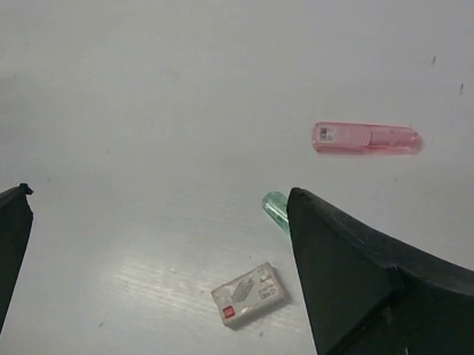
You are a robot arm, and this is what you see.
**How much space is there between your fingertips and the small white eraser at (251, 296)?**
From the fingertips, the distance to the small white eraser at (251, 296) comes to 23.9 cm.

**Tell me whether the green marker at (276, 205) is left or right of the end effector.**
With the gripper as reference, the green marker at (276, 205) sits to the right.

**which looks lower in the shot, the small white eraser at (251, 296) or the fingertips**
In the shot, the small white eraser at (251, 296) appears lower than the fingertips.

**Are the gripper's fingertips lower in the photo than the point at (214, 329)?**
No.

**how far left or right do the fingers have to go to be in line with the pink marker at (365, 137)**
Measured left/right from the fingertips, the pink marker at (365, 137) sits 16.6 cm right.

